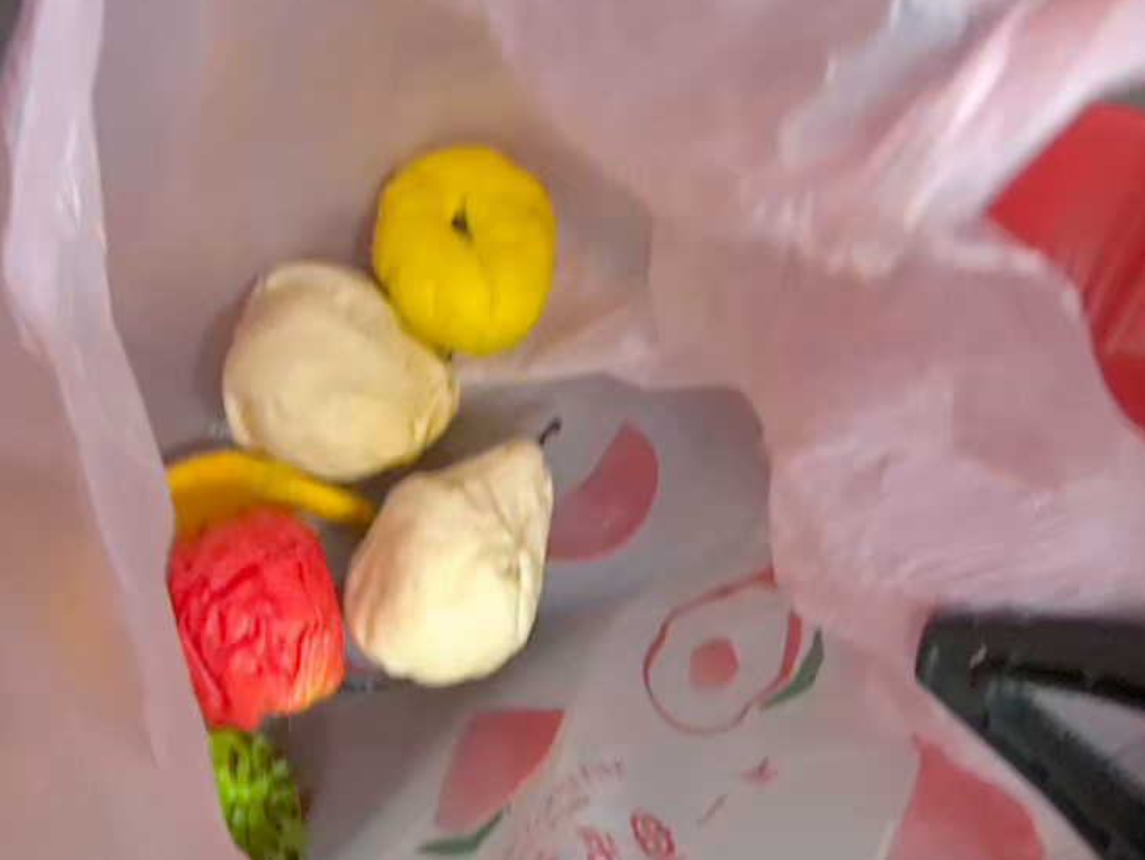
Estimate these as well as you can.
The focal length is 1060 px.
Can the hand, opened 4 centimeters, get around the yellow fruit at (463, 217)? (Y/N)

N

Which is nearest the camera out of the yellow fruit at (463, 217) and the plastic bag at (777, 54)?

The plastic bag

